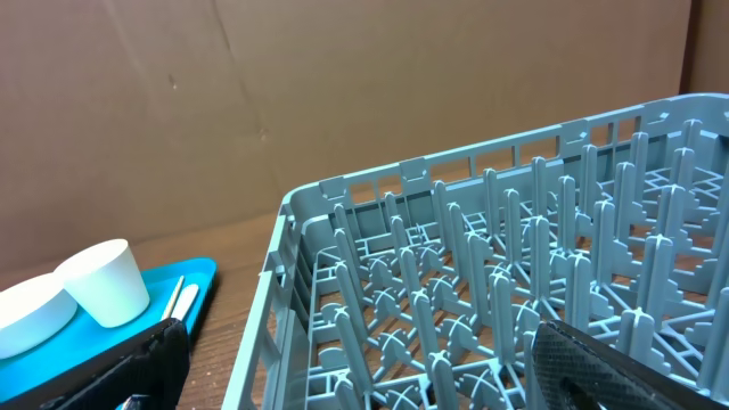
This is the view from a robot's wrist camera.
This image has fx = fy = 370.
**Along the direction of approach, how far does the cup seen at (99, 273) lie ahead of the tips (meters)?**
0.253 m.

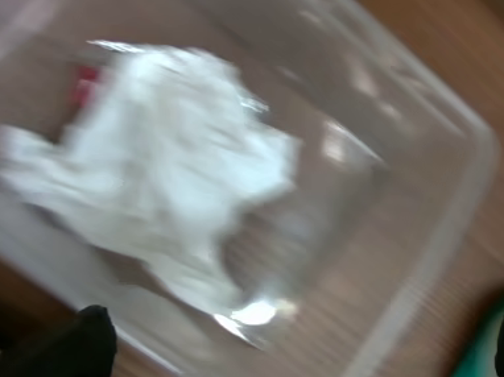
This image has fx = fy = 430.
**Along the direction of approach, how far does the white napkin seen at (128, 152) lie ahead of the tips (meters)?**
0.148 m.

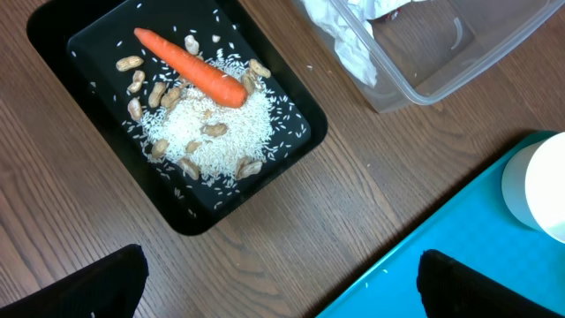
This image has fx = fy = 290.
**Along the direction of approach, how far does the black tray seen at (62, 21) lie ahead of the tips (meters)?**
0.257 m.

